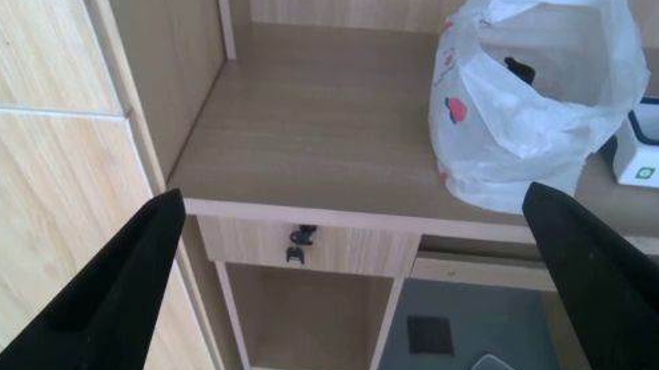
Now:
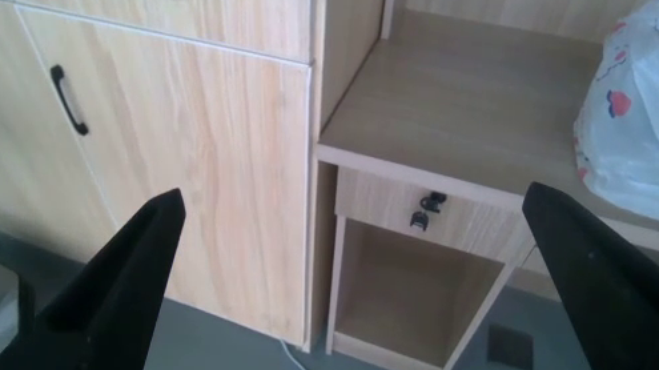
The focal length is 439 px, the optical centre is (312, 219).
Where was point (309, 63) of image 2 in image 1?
[124, 113]
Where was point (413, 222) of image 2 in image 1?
[289, 257]
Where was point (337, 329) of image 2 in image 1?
[253, 365]
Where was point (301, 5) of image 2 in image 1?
[91, 54]
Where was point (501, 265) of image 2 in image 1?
[390, 279]
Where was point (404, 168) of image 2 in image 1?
[262, 206]
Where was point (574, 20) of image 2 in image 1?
[418, 14]
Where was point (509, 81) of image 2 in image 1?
[364, 87]
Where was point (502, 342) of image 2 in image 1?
[421, 331]
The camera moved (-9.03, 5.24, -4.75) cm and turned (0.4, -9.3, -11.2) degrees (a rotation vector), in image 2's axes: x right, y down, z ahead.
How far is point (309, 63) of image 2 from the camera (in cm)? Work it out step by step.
Same point in image 1: (124, 113)
Lens distortion: small
Corrected for the turn = (124, 113) rotated by (-0.4, 9.3, 11.2) degrees = (225, 95)
Parallax in x = 225 - 309 = -84 px
Pixels from centre = 225 - 312 = -87 px
Depth = (focal length * move right - pixels from centre * move ahead) / parallax = (439 * (-9.03) - (-87) * (-4.75)) / (-84) = (-3964.17 - 413.25) / (-84) = -4377.42 / (-84) = 52.1 cm
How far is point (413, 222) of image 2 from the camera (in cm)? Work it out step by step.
Same point in image 1: (289, 257)
Lens distortion: small
Corrected for the turn = (289, 257) rotated by (-0.4, 9.3, 11.2) degrees = (353, 262)
Parallax in x = 353 - 413 = -60 px
Pixels from centre = 353 - 312 = 41 px
Depth = (focal length * move right - pixels from centre * move ahead) / parallax = (439 * (-9.03) - 41 * (-4.75)) / (-60) = (-3964.17 - (-194.75)) / (-60) = -3769.42 / (-60) = 62.8 cm
